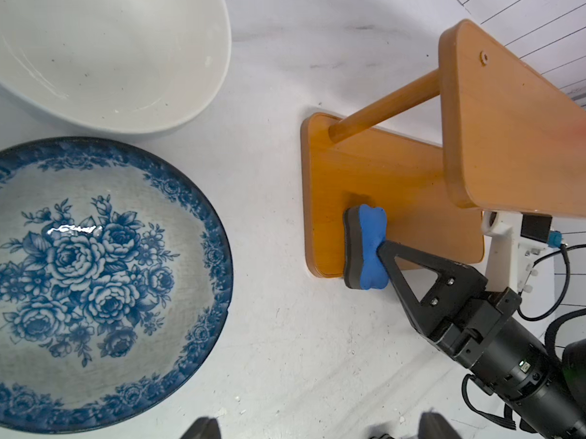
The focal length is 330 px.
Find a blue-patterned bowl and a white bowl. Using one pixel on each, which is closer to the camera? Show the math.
Blue-patterned bowl: at (64, 281), depth ≈ 17.2 cm
White bowl: at (99, 35), depth ≈ 19.3 cm
Compare the depths: 17.2 < 19.3
Answer: blue-patterned bowl
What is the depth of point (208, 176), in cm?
23.3
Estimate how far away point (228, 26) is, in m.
0.179
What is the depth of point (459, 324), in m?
0.231
